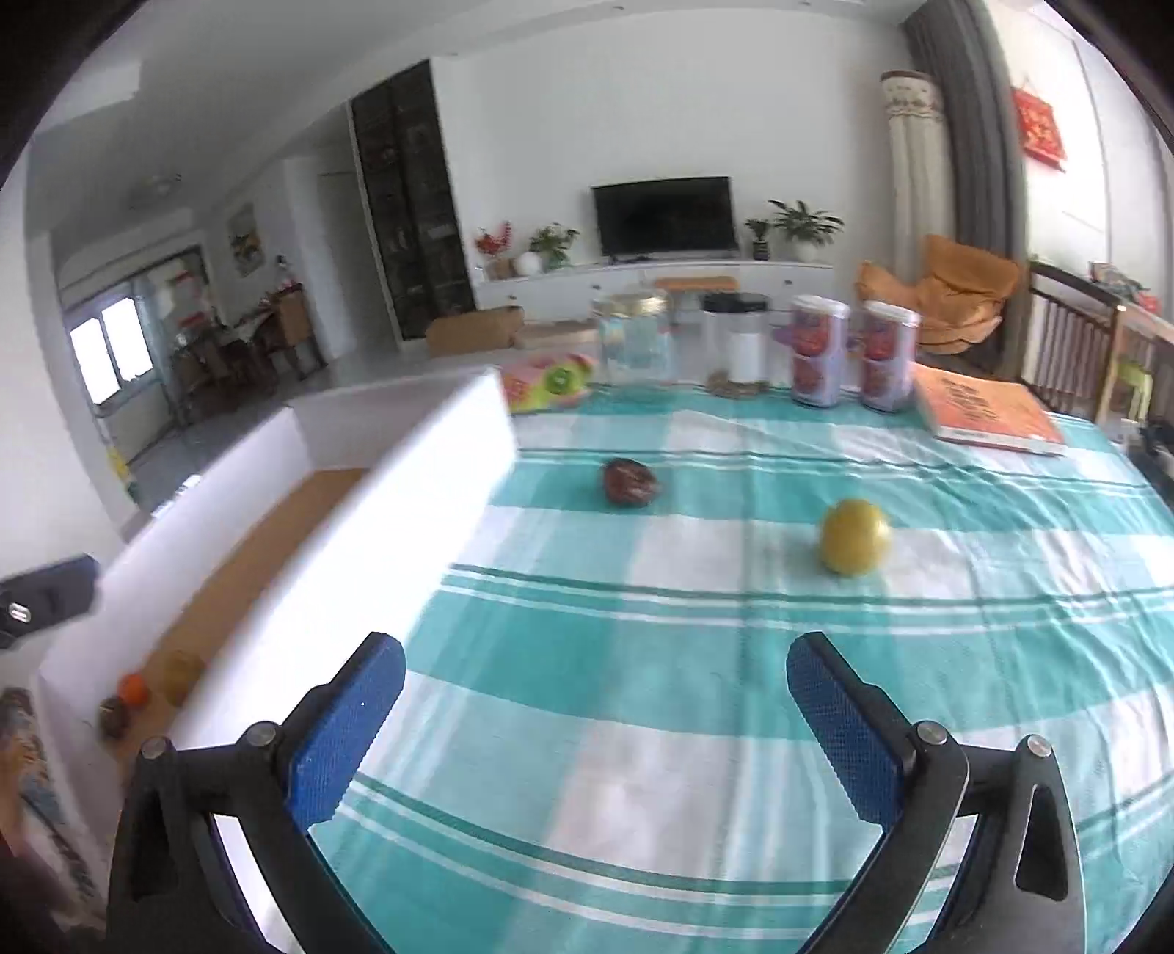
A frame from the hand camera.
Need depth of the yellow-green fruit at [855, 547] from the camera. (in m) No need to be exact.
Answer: 0.23 metres.
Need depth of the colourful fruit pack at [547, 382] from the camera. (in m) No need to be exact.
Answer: 0.51 metres.
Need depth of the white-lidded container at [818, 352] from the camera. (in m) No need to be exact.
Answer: 0.40 metres.
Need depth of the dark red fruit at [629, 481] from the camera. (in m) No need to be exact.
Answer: 0.33 metres.
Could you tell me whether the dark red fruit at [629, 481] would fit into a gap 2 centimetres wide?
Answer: No.
